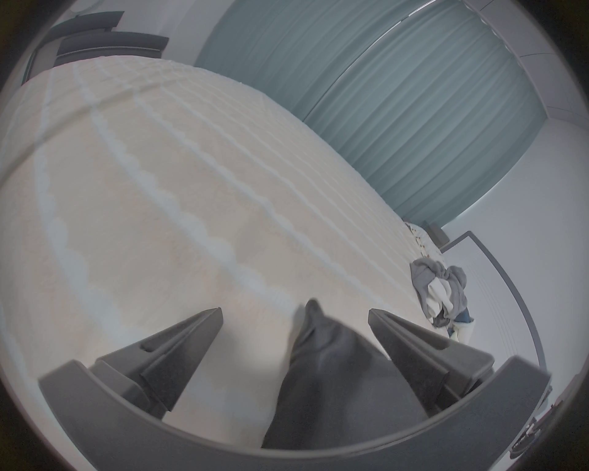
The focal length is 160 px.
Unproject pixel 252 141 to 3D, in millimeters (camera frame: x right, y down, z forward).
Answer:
(-71, -164, 247)

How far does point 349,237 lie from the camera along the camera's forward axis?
252mm

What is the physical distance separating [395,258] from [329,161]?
0.401 m

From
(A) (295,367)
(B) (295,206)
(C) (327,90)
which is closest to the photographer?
(A) (295,367)

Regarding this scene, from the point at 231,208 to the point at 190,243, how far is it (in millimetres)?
51

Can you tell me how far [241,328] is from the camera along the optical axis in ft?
0.282

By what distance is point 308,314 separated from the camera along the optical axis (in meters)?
0.121

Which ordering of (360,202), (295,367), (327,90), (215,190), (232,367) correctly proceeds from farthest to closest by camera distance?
(327,90)
(360,202)
(215,190)
(295,367)
(232,367)

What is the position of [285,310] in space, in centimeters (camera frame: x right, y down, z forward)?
(-0.6, 5.6, 11.1)

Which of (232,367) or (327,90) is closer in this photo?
(232,367)

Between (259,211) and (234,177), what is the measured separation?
0.162ft

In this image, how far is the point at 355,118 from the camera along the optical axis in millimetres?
1097

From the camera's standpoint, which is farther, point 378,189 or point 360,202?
point 378,189

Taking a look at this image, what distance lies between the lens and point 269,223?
0.155 meters

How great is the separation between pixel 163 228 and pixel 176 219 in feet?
0.040

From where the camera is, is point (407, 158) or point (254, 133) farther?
point (407, 158)

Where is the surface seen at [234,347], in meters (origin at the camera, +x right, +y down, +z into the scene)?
(-0.035, 0.065, 0.077)

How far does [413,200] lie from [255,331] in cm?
170.8

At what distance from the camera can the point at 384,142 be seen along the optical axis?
1120 mm

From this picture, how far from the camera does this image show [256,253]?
125 mm

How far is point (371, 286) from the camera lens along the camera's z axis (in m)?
0.209

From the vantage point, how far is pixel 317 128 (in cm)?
123.9

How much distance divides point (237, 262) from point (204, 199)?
0.061 m
